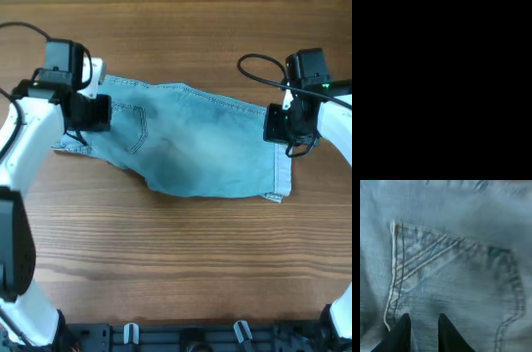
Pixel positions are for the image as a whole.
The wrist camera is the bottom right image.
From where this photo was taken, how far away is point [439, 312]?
15.5 centimetres.

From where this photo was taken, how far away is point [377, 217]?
14.8 centimetres.

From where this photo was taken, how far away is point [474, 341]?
15.7 centimetres.

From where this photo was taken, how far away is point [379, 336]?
14.0 centimetres.

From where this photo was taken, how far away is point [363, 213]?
14.4 centimetres.

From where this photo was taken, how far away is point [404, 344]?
7.9 centimetres.

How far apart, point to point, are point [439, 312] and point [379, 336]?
6.1 centimetres.

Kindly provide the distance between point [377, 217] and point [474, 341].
15.7 centimetres.

